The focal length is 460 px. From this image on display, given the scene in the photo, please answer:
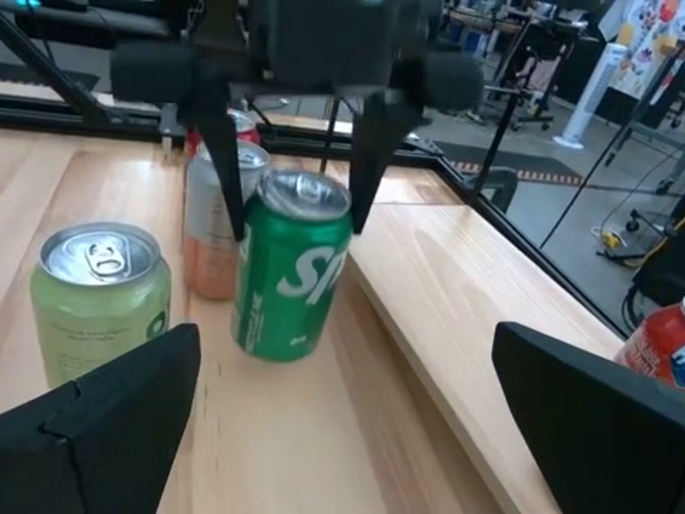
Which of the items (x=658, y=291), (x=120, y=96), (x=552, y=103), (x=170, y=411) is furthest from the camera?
(x=552, y=103)

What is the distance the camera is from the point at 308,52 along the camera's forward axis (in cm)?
18.7

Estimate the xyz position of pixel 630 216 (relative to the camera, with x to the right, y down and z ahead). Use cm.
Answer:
(188.3, -26.7, 314.1)

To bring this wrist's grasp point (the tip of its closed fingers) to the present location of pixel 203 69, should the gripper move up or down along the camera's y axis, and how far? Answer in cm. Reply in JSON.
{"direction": "up", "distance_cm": 11.3}

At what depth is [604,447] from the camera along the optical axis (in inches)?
2.96

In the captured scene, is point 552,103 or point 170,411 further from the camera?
point 552,103

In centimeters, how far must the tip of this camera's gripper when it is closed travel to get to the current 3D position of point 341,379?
25.3

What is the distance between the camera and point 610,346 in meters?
0.385

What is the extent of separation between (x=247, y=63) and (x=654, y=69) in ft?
15.189

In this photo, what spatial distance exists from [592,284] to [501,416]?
2.334 meters

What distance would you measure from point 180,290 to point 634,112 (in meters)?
4.323

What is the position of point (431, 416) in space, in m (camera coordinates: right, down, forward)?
(0.065, 0.116, 0.341)

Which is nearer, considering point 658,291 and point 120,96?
point 120,96

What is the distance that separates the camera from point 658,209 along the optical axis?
3.332 metres

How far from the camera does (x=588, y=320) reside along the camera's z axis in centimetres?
40.8

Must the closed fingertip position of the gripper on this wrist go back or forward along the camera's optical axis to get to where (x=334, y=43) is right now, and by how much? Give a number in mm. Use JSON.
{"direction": "forward", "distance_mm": 77}

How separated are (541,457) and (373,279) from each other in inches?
11.70

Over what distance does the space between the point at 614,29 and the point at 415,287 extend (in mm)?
4760

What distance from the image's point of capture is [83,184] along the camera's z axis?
0.491 m

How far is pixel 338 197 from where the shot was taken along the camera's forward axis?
278 mm

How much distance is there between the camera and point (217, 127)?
0.764 ft

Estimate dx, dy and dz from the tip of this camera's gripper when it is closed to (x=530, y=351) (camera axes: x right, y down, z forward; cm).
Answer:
(3.4, 0.0, -1.6)

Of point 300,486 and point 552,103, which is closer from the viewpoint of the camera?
point 300,486

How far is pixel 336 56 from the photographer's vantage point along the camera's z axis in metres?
0.190

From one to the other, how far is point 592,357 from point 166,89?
20.7cm

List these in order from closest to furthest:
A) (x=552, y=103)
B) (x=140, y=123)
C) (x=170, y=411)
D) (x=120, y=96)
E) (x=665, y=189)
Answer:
(x=170, y=411) → (x=120, y=96) → (x=140, y=123) → (x=665, y=189) → (x=552, y=103)

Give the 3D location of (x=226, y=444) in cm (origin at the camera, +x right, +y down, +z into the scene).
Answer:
(-7.3, 11.8, 28.3)
